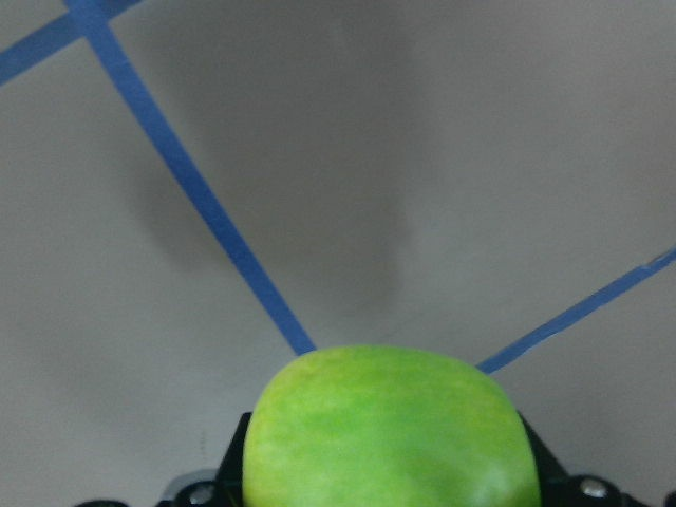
Prompt: How far away does the point at (592, 270) sit from the point where this was shot? Measure in inches. Reply in plain English.
Response: Looks like 10.4 inches.

Prompt: How far away does the point at (437, 152) sit from the point where this was shot? Measure in inches. Reply in plain English.
Response: Looks like 9.1 inches.

Prompt: How far away does the point at (29, 32) sit from the point where this was shot? Measure in inches. Reply in plain English.
Response: Looks like 7.3 inches.

